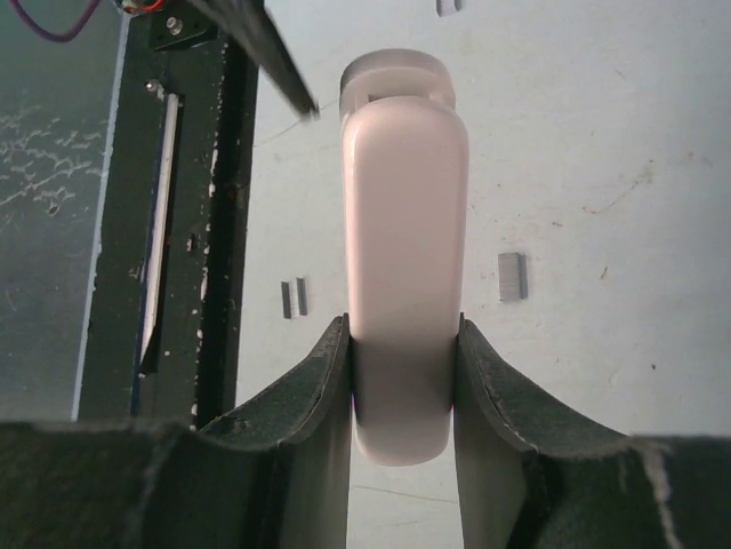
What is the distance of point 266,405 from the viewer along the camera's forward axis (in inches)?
3.35

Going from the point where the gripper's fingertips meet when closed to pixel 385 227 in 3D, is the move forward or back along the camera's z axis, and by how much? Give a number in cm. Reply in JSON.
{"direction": "back", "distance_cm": 3.9}

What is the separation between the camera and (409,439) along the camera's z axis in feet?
0.448

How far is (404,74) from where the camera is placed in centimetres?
12.0

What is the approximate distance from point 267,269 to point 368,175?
26.1 cm

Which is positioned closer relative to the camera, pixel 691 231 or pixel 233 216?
pixel 691 231

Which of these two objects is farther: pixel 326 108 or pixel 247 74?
pixel 247 74

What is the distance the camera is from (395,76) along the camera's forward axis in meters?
0.121

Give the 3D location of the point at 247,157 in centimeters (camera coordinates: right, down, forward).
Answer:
(-9.1, -9.1, 39.4)

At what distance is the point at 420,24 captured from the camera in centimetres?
33.3

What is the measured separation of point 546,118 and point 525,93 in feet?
0.072

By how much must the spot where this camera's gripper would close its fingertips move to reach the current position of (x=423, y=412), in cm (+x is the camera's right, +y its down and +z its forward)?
(0.3, 2.0, -1.7)

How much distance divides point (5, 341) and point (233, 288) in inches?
9.90

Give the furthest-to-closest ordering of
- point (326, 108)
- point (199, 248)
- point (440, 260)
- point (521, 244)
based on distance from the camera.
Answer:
point (199, 248)
point (326, 108)
point (521, 244)
point (440, 260)

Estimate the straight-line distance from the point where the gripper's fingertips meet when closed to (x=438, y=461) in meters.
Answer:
0.158

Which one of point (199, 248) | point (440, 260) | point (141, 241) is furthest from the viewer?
point (141, 241)

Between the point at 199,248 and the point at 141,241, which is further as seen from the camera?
the point at 141,241

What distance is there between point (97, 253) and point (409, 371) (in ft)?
1.291

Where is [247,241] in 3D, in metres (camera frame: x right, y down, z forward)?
(-0.085, -0.024, 0.369)

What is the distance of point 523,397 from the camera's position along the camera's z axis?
0.279ft

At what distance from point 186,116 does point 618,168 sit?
33.7cm

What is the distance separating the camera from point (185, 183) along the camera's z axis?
408 millimetres

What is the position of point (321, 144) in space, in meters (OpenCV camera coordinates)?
(-0.030, -0.092, 0.354)

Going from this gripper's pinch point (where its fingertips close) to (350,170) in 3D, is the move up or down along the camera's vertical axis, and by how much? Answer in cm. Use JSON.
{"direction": "up", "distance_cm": 3.9}

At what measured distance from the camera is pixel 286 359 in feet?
1.102

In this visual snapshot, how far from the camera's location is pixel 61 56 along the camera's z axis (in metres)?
0.519
